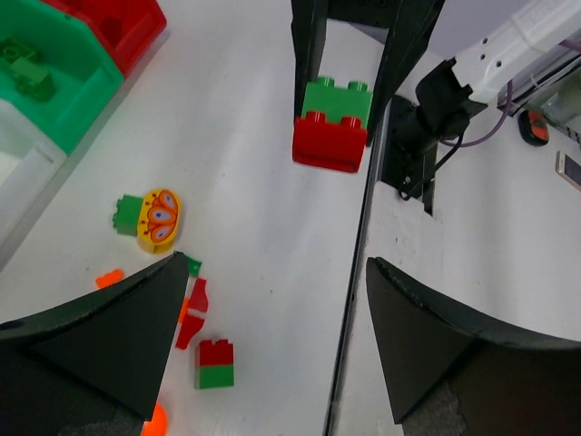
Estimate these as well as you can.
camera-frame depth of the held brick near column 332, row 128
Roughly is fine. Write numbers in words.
sixteen centimetres
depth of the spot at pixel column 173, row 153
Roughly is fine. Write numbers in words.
forty-three centimetres
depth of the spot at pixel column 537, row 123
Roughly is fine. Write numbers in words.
seventy-eight centimetres
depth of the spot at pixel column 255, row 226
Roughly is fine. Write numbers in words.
forty-four centimetres
